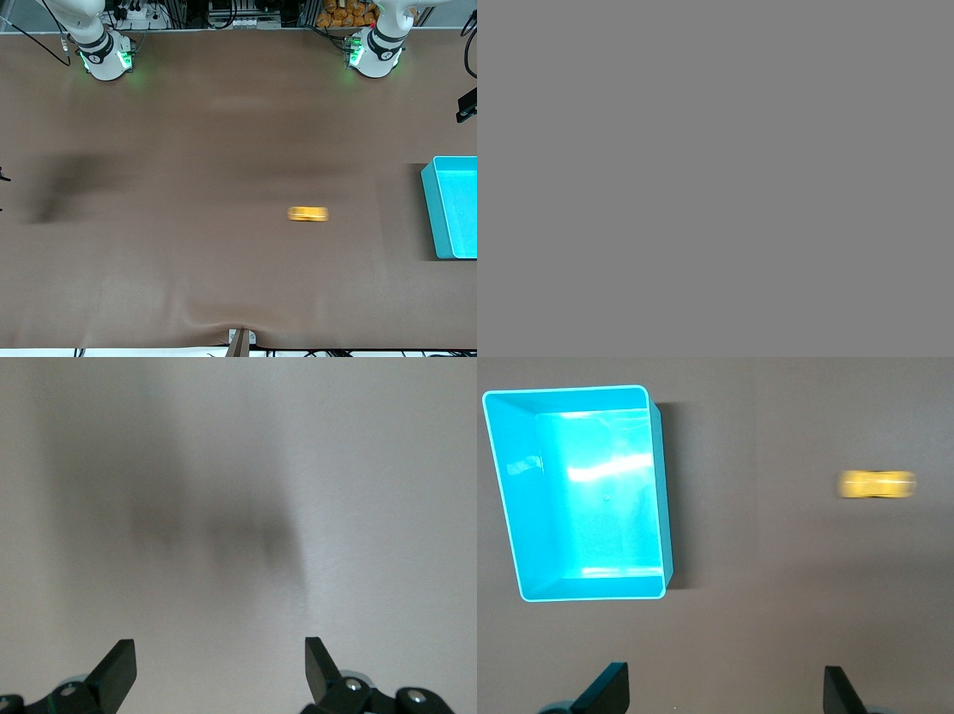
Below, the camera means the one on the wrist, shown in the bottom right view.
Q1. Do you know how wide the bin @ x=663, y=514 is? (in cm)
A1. Looks like 25.4 centimeters.

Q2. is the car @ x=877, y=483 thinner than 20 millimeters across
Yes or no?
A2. No.

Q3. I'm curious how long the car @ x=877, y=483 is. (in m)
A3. It's 0.140 meters long.

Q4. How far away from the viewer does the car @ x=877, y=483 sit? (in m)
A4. Roughly 0.592 meters.

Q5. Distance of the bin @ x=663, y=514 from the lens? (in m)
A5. Depth: 0.565 meters.

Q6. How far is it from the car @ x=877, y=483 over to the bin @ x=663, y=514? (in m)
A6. Somewhere around 0.381 meters.

